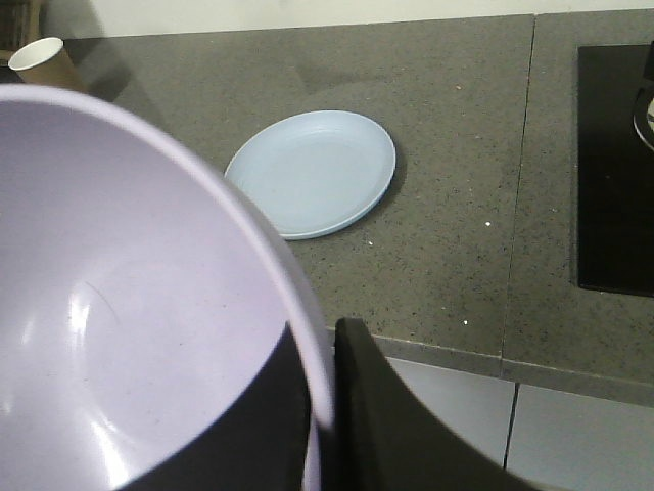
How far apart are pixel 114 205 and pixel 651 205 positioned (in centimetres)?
54.0

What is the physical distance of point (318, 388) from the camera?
90 mm

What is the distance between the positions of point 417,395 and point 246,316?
494mm

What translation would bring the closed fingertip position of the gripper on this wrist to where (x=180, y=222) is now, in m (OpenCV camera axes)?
(-0.042, -0.032, 0.026)

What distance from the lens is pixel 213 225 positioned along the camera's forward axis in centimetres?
14.0

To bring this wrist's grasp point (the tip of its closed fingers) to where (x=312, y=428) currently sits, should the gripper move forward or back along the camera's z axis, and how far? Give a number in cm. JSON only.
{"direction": "back", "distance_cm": 3.2}

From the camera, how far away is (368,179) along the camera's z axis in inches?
24.74

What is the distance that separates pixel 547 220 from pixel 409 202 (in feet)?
0.493

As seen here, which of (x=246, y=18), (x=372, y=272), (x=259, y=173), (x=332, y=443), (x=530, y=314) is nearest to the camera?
(x=332, y=443)

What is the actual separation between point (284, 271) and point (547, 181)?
1.788ft

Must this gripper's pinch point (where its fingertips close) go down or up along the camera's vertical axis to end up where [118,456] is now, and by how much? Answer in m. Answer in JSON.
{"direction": "down", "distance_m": 0.041}

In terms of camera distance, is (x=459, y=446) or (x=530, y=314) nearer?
(x=459, y=446)

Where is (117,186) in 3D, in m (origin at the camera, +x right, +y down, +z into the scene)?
(-0.060, -0.012, 0.144)

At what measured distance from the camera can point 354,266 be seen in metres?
0.555

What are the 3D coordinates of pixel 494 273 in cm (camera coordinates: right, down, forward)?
(16.9, 4.5, 51.2)

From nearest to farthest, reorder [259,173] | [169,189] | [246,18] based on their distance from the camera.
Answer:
[169,189] → [259,173] → [246,18]

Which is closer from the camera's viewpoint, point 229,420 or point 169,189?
point 229,420

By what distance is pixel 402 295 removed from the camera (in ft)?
1.704

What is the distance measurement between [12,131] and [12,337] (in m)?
0.071

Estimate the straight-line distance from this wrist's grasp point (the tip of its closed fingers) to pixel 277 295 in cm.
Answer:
2.4

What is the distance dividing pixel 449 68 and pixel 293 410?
75.4cm

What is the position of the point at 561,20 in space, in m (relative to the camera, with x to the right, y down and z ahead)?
(0.355, -0.316, 0.772)

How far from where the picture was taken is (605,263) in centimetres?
48.7

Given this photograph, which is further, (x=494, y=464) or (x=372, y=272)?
(x=372, y=272)

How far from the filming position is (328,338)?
10.8 centimetres

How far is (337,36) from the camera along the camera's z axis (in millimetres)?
887

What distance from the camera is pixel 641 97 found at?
1.999 feet
